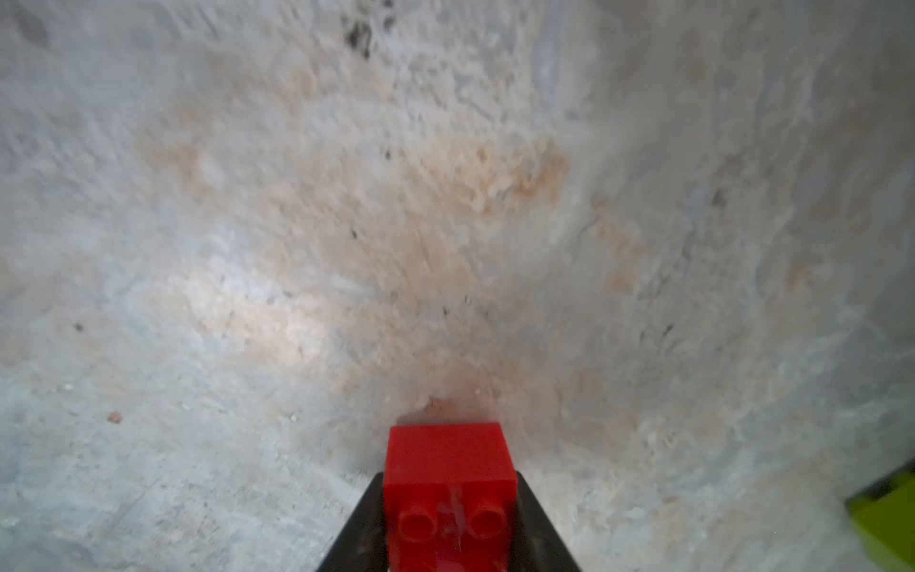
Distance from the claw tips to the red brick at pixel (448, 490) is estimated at 21 mm.
